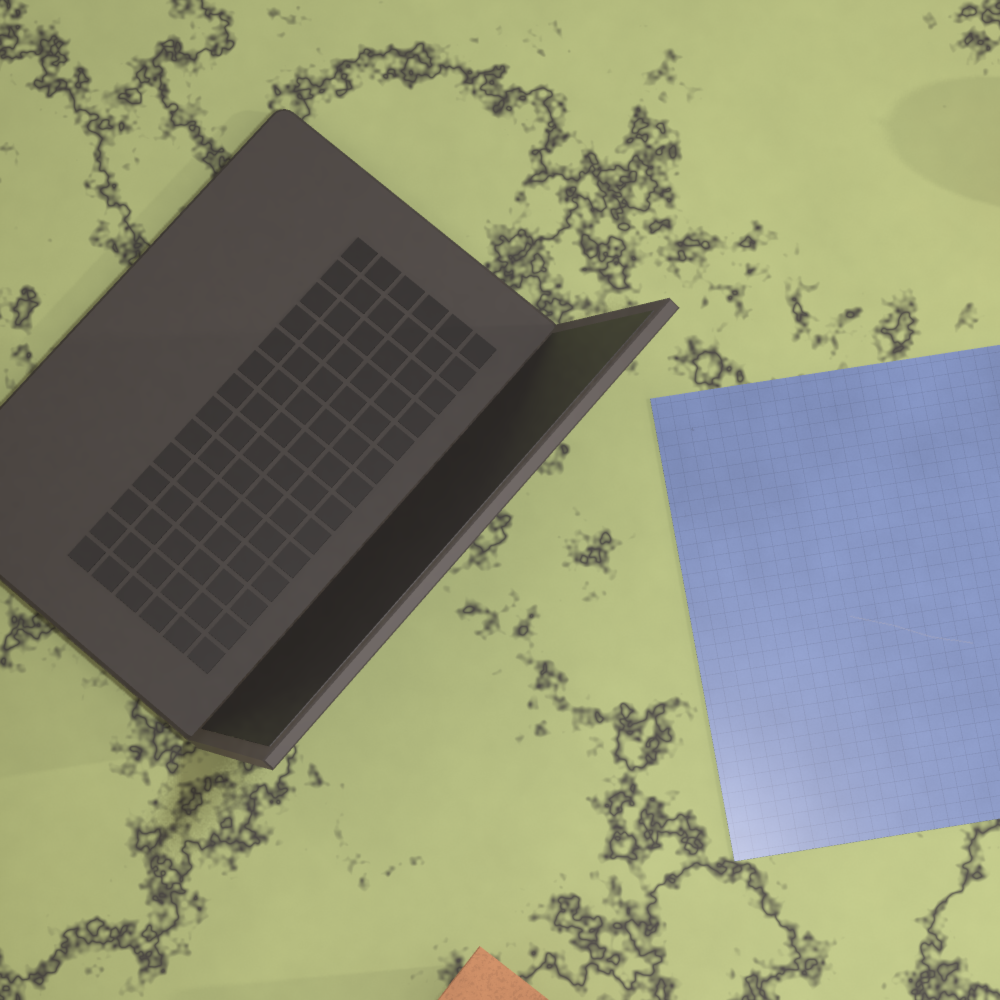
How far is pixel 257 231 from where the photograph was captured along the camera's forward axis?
1.97 m

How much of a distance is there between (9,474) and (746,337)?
1.487 feet

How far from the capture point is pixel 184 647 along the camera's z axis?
1.90 meters

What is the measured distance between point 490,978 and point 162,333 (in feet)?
1.47

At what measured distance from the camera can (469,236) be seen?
198.0cm

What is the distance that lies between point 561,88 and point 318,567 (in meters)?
0.34

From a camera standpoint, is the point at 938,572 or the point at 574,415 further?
the point at 938,572

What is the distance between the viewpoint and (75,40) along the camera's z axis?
201.3cm

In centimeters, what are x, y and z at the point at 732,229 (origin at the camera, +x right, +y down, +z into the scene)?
(14.3, -16.7, 198.3)

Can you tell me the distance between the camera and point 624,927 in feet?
6.13

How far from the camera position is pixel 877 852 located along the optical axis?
1.88 metres

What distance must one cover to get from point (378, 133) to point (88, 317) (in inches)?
8.44

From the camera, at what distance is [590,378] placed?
5.768ft

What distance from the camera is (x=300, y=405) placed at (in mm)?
1938

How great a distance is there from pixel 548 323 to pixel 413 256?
9.3cm

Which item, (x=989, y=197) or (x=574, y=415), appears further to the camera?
(x=989, y=197)

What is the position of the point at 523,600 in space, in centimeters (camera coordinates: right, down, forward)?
(1.4, 6.0, 192.0)

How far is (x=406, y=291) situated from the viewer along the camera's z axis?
195.7cm

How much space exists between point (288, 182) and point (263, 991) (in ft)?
1.62

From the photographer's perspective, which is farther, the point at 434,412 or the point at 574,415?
the point at 434,412

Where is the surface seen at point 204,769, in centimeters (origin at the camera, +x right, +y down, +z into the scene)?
(-17.4, 15.8, 189.3)
